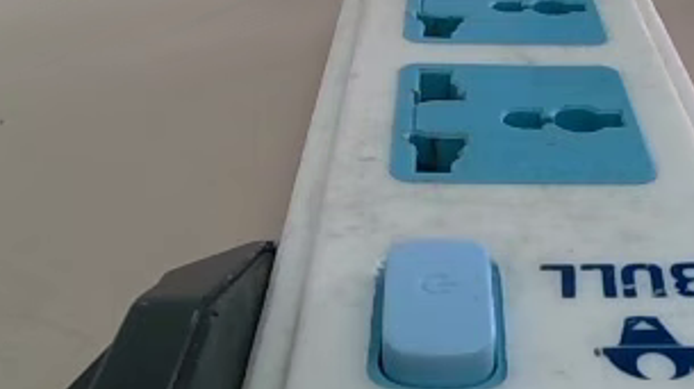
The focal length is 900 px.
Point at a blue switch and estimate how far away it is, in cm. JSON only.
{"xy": [440, 321], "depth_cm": 8.1}
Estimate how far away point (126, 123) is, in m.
0.177
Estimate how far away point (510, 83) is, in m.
0.128
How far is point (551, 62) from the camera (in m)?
0.135
